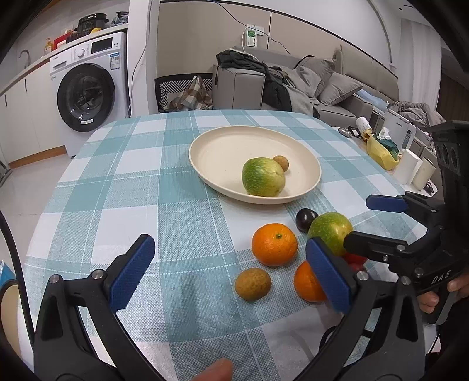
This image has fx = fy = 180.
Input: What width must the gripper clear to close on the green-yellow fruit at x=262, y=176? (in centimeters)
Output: 6.1 cm.
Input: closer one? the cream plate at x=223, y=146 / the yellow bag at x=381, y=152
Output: The cream plate.
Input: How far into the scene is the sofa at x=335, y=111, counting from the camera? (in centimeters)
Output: 141.8 cm.
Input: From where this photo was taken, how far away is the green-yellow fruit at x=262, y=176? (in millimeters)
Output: 234 mm.
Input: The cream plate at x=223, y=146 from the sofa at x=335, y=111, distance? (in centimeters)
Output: 159.9 cm.
